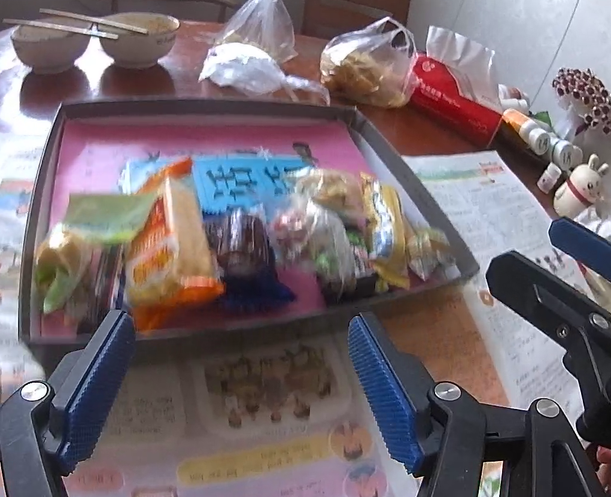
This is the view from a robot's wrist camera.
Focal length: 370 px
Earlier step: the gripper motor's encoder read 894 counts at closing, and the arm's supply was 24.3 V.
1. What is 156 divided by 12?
It is 13.
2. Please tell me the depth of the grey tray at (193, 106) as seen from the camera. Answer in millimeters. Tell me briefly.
313 mm, roughly.
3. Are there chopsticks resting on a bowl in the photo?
Yes, chopsticks are resting across the bowls at the back of the table.
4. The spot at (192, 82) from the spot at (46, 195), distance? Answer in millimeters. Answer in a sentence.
It's about 280 mm.
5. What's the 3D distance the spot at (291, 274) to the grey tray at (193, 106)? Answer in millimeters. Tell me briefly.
Around 188 mm.
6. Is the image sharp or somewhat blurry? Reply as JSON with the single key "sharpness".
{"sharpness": "somewhat blurry"}
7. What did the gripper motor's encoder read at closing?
It read 894 counts at closing.
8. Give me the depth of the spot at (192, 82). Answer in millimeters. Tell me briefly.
Roughly 419 mm from the viewpoint.
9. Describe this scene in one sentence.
A gripper with blue-padded fingers is held over a table spread with printed paper, facing a shallow box with a pink bottom that holds assorted packaged snacks, with bowls, plastic bags and a red tissue pack behind it.
